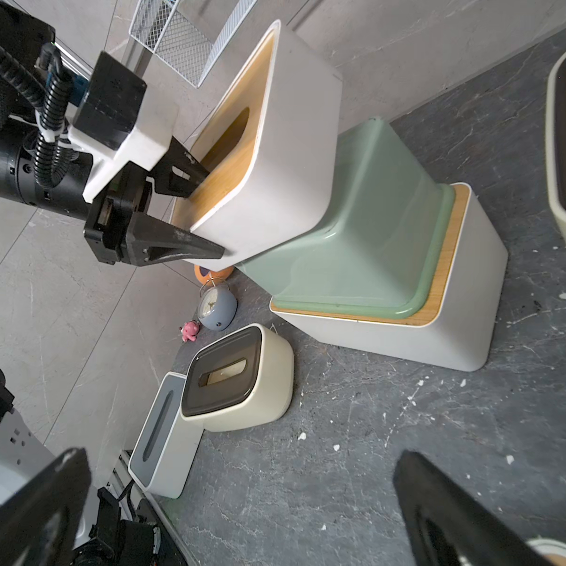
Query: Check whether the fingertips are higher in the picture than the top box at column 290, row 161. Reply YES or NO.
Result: NO.
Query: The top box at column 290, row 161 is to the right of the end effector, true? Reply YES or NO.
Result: YES
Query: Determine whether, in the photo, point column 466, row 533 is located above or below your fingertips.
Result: Point column 466, row 533 appears below the fingertips in the photo.
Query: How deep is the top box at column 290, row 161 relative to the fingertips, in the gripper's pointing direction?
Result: 142 mm or so.
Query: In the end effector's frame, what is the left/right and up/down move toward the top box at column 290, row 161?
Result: You'd move 25 mm to the right and 64 mm up.
